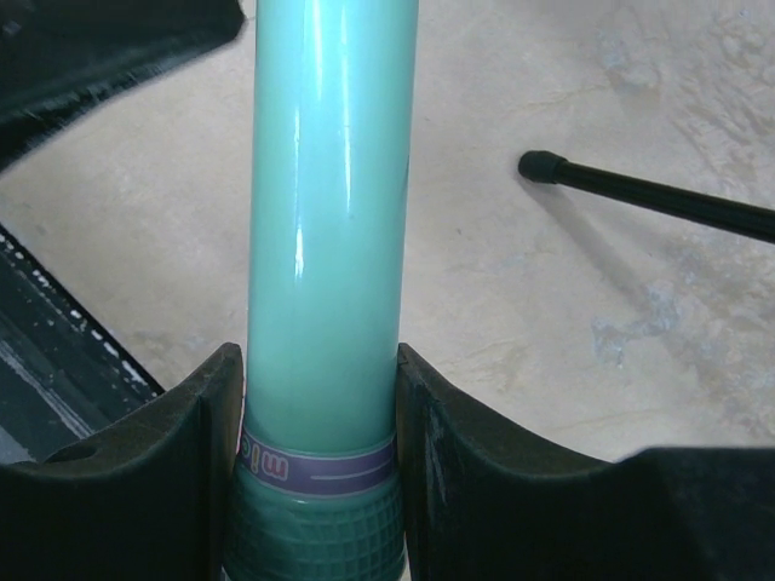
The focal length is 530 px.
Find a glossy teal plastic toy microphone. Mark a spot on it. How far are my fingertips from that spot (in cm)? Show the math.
Where the fingertips would meet: pixel (316, 353), depth: about 15.0 cm
Glossy teal plastic toy microphone: pixel (314, 527), depth: about 10.8 cm
Forward = object depth - fingertip depth = 10.8 - 15.0 = -4.2 cm
Right of the fingertips: about 0.0 cm
Down from the fingertips: about 3.2 cm
Distance = sqrt(forward^2 + right^2 + down^2) = sqrt((-4.2)^2 + 0.0^2 + 3.2^2) = 5.3 cm
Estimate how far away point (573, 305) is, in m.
0.332
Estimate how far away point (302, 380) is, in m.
0.108
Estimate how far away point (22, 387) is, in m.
0.386
